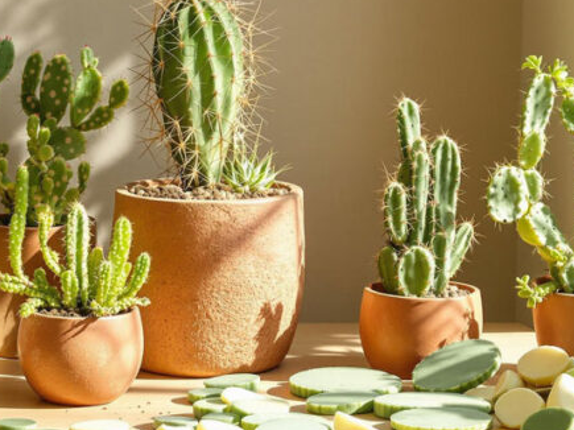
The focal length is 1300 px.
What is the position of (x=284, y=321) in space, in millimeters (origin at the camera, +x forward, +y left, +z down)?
(2088, 5, 169)

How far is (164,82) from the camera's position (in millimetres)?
2037

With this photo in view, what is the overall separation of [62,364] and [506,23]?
3.77 ft

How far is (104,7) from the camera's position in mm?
2404

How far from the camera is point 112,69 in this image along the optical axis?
95.3 inches

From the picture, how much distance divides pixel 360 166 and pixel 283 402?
0.73 meters

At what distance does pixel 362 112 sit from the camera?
2489mm

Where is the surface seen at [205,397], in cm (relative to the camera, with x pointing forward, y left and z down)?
(188, 12, 26)

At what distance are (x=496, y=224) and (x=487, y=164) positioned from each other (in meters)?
0.12

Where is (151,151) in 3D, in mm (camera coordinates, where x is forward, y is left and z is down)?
(2441, 256, -121)

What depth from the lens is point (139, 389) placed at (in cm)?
198

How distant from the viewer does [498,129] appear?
2.52 meters

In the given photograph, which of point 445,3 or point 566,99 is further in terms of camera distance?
point 445,3

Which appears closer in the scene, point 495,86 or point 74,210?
point 74,210

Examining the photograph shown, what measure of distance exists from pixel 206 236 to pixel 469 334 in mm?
435

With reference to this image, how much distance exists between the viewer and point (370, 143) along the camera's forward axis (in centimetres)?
250

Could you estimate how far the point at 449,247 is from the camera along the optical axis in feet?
6.78

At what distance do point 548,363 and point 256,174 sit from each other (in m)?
0.55

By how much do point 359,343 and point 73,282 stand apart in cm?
65

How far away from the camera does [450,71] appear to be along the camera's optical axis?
250cm

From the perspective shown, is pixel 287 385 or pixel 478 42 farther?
pixel 478 42
